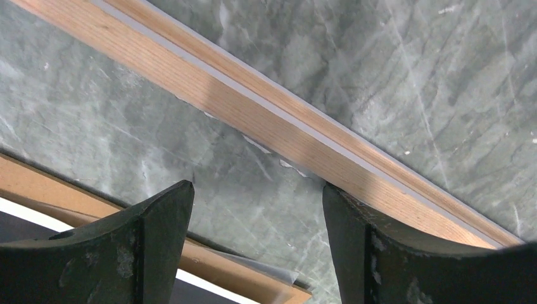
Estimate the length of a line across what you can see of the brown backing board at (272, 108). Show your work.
Actual size ≈ 2.7 cm
Edge pixels: (255, 139), (283, 91)
Apparent size = √((283 - 255)² + (139 - 91)²) = 56 px
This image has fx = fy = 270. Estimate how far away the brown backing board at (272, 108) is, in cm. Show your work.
Depth = focal length · actual size / apparent size = 270 · 2.7 / 56 = 13.0 cm
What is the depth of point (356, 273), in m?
0.093
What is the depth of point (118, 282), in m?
0.075
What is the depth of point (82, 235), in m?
0.074
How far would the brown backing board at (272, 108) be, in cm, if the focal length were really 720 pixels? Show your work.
Depth = focal length · actual size / apparent size = 720 · 2.7 / 56 = 34.7 cm
